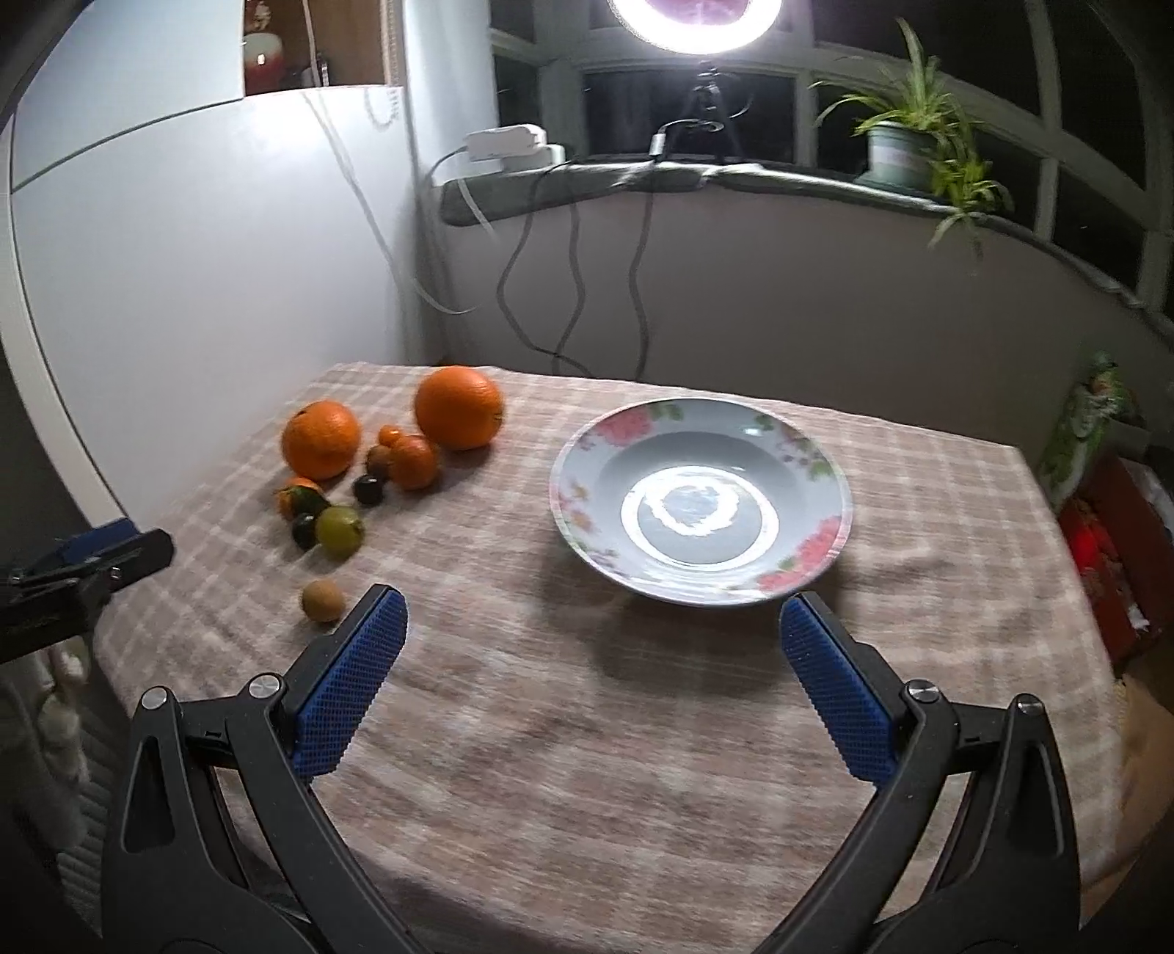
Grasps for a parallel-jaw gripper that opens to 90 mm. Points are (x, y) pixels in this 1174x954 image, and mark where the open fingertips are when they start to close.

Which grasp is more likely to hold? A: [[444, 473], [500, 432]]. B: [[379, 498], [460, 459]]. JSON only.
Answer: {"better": "B", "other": "finger_hits_object"}

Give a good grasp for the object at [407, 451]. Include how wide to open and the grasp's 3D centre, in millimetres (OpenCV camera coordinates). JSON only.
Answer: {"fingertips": [[390, 498], [449, 454]], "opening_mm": 60, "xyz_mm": [-125, 9, 320]}

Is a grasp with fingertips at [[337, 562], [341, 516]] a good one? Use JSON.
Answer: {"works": true}

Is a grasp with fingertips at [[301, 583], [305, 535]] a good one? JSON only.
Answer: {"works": false, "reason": "misses"}

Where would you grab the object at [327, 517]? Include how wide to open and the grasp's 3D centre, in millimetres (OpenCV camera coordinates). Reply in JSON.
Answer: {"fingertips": [[312, 557], [376, 517]], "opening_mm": 55, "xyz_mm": [-169, 51, 277]}

